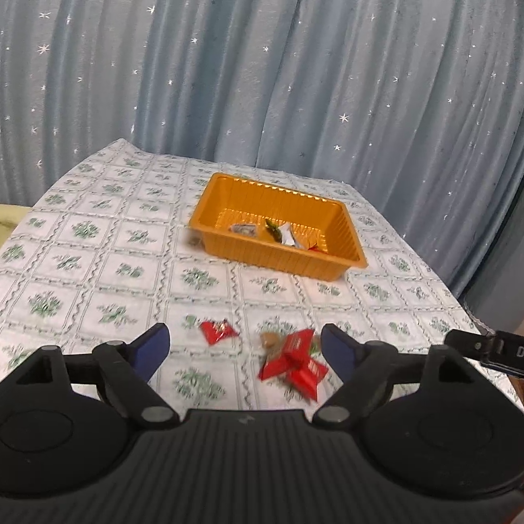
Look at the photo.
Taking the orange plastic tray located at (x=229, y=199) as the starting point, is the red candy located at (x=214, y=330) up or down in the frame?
down
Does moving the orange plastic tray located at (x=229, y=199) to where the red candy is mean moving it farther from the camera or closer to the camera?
closer
